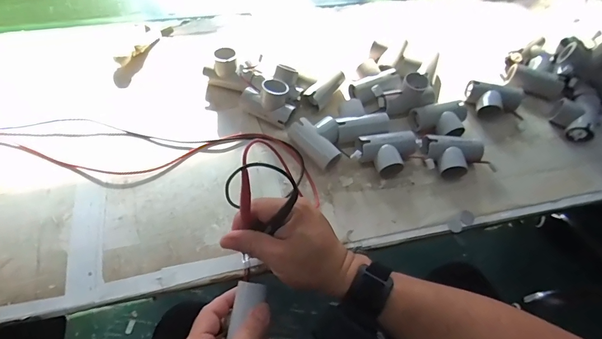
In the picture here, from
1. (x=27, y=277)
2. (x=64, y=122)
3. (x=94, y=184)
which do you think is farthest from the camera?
(x=64, y=122)

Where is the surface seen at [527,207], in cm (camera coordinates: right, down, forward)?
(29.1, 4.9, 45.3)

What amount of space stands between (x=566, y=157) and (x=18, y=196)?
721mm

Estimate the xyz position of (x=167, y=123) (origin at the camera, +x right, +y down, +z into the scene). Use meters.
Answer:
(-0.189, -0.064, 0.498)

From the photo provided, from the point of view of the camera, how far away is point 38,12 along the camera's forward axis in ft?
2.00

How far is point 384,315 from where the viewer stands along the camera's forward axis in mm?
341

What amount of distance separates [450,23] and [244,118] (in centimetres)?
45.6

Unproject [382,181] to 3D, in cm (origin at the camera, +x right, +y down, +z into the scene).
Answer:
(10.9, 1.6, 46.9)

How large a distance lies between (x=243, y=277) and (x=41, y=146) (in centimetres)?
32.2

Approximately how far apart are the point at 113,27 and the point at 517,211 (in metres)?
0.67

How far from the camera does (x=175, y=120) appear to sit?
1.648 ft

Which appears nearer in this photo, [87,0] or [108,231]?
[108,231]

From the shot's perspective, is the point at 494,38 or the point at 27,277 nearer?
the point at 27,277

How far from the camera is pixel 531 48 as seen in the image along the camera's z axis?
589 millimetres

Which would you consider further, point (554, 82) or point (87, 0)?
point (87, 0)

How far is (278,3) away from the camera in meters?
0.68

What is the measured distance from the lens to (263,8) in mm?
659

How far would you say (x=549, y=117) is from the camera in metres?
0.54

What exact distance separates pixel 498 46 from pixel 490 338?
1.691 ft

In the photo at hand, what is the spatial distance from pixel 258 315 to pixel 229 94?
1.044 feet

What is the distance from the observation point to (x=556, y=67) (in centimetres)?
55.4

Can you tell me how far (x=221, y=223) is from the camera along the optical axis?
429mm

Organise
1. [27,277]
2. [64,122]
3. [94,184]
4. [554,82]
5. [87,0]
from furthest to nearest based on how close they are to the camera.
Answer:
1. [87,0]
2. [554,82]
3. [64,122]
4. [94,184]
5. [27,277]
